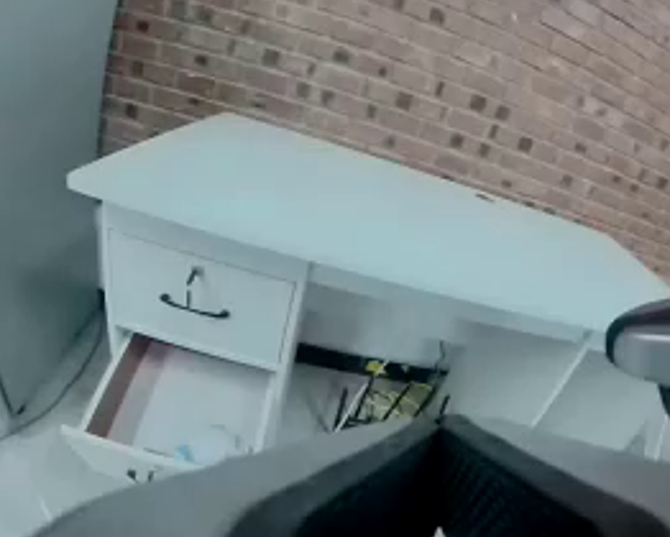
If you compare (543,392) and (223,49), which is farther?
(223,49)

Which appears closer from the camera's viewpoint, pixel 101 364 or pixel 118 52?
pixel 118 52

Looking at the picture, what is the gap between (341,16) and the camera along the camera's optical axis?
855 millimetres

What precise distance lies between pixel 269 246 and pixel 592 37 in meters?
1.015

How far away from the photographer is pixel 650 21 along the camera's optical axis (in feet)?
2.391

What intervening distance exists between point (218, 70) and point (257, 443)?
87.7cm

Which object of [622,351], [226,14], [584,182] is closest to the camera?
[622,351]

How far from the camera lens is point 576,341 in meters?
0.620

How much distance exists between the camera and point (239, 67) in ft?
3.088

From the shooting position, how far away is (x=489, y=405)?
902 mm

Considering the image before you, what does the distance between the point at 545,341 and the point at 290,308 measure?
0.529 metres

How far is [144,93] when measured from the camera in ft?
3.254

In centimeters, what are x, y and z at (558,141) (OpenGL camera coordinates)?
(63.3, 36.8, -94.6)

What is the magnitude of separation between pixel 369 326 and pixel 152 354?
640 millimetres

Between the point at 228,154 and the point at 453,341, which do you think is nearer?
the point at 228,154

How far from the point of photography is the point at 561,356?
26.18 inches

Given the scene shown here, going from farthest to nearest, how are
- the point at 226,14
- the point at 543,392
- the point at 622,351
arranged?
the point at 226,14, the point at 543,392, the point at 622,351

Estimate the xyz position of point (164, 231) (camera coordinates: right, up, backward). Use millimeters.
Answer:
(-256, 52, -584)

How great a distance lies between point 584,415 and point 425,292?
554mm

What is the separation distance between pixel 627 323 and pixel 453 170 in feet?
3.093

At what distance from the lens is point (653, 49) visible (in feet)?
2.519

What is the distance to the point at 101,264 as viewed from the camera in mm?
1269

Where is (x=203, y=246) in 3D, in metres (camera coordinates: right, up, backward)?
(-0.197, 0.031, -0.589)
